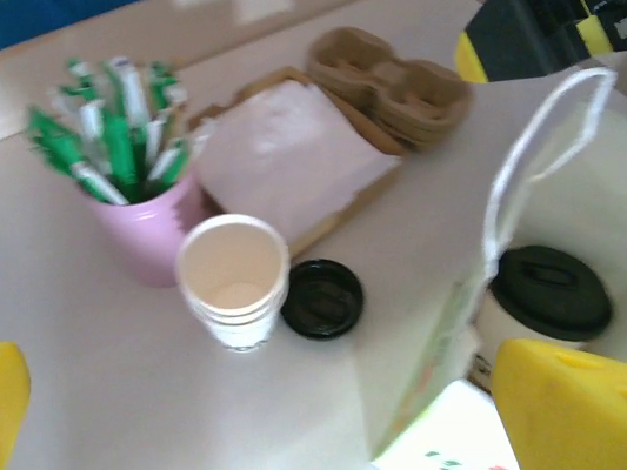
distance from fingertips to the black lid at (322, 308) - 406 mm
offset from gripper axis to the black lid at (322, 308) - right: 71 mm, down: 246 mm
